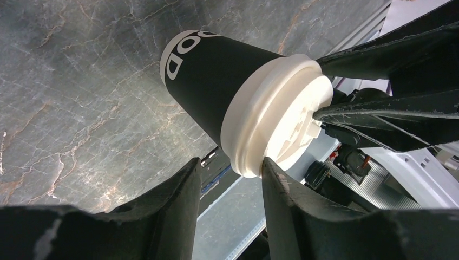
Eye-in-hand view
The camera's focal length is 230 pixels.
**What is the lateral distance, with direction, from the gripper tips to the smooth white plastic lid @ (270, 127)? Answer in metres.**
Close to 0.022 m to the right.

